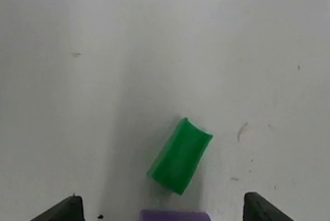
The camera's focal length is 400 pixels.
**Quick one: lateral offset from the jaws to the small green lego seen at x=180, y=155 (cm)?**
right: 0.6cm

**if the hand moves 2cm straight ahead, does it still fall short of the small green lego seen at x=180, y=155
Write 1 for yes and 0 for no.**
1

